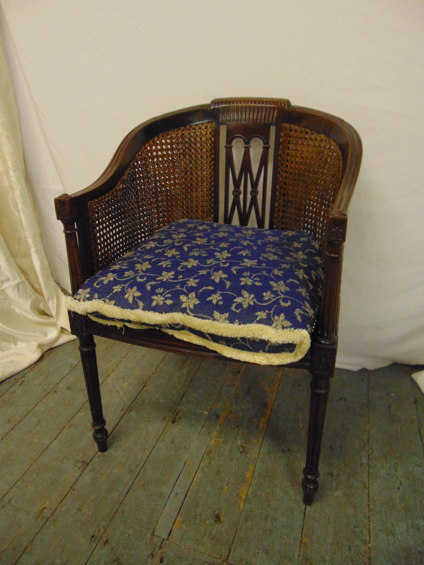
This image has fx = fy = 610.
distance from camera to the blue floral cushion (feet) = 4
